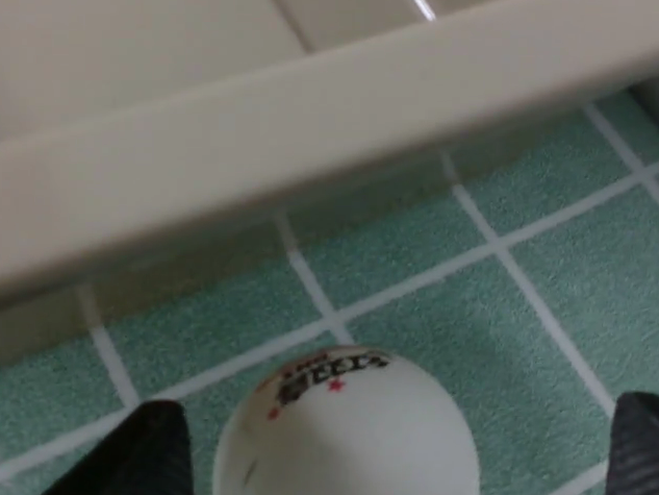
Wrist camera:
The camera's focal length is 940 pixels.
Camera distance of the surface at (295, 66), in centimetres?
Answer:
8.5 cm
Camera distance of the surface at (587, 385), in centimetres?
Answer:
17.5 cm
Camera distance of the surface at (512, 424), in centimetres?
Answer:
16.8 cm
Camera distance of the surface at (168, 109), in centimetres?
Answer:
8.0 cm
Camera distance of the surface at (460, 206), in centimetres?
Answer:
18.9 cm
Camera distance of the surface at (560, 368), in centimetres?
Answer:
17.5 cm
